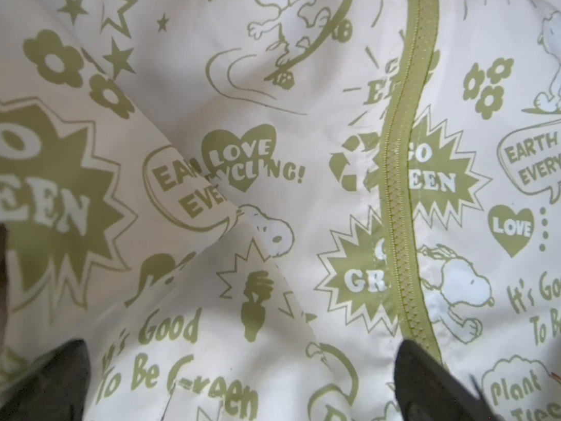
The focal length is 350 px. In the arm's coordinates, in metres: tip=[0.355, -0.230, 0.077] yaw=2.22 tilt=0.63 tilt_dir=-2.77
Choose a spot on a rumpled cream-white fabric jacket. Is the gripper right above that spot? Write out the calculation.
Rumpled cream-white fabric jacket: at (231, 76)
Going straight down, the gripper lands at: (220, 313)
Error right in the picture ≈ 0.005 m
Error up in the picture ≈ 0.094 m
Picture right, in the arm's axes = (cos(yaw), sin(yaw)) = (cos(2.22), sin(2.22)) = (-0.605, 0.797)
Picture up, in the arm's axes = (-sin(yaw), cos(yaw)) = (-0.797, -0.605)
Move = error right × picture right + error up × picture up = 0.005 × (-0.605, 0.797) + 0.094 × (-0.797, -0.605) = (-0.078, -0.053) m
Goal = tip + move = (0.355, -0.230) + (-0.078, -0.053) = (0.277, -0.283) m
Distance to move = √((-0.078)² + (-0.053)²) = 0.094 m
Lined up (within 0.02 m)? 0.094 ≥ 0.02, so no
